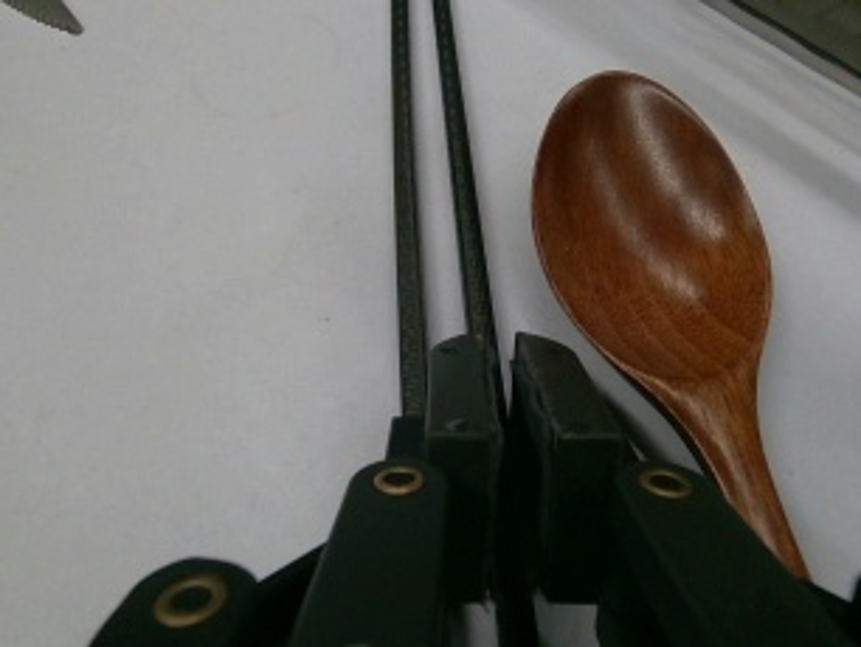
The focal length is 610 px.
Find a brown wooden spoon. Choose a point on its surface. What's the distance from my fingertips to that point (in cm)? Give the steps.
Where the fingertips would meet: pixel (483, 385), depth ≈ 11.2 cm
Brown wooden spoon: pixel (659, 229), depth ≈ 10.9 cm
Forward = object depth − fingertip depth = 10.9 − 11.2 = -0.3 cm
Right of the fingertips ≈ 3.1 cm
Down from the fingertips ≈ -2.8 cm
Total distance = √(forward² + right² + down²) = √((-0.3)² + 3.1² + (-2.8)²) = 4.2 cm
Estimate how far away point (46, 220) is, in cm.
14.0
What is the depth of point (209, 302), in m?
0.127
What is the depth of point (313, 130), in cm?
14.6
